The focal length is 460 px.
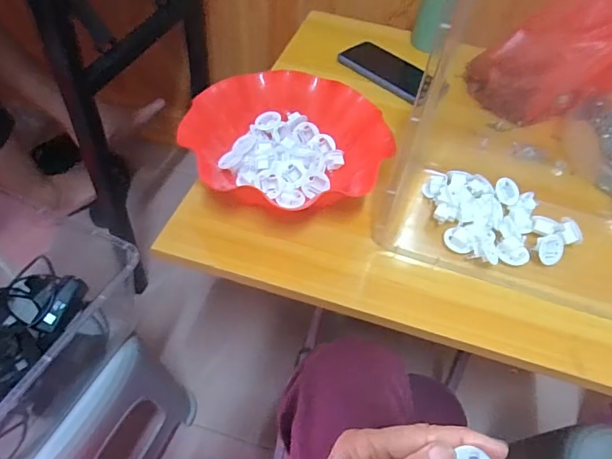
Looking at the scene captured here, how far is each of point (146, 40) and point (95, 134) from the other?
201 mm

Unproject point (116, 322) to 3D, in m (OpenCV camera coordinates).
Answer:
(-0.261, 0.128, 0.631)

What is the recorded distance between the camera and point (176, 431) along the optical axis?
82.9cm

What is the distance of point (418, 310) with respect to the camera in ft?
1.515

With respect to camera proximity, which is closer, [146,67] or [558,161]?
[558,161]

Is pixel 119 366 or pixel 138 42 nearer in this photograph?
pixel 119 366

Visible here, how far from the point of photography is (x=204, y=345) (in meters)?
0.978

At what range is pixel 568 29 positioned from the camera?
607 millimetres

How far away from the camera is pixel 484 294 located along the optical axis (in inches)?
18.92

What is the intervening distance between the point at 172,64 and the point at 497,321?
35.91 inches

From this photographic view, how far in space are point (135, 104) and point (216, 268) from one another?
693mm

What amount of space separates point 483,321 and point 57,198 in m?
1.072

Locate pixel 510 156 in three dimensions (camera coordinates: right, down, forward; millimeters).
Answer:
(277, -99, 624)

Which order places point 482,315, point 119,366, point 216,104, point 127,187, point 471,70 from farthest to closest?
point 127,187, point 471,70, point 119,366, point 216,104, point 482,315

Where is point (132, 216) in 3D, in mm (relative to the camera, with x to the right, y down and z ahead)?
(-467, -36, 1241)

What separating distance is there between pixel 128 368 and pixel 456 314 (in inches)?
17.14

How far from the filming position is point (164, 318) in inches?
39.56

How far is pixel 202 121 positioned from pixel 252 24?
0.544 metres

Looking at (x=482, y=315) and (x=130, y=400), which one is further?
(x=130, y=400)

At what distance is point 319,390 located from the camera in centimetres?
40.0

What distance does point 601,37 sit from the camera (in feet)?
1.934

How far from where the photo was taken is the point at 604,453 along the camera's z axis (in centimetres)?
54.9

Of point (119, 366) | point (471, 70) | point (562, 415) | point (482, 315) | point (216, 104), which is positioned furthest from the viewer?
point (562, 415)
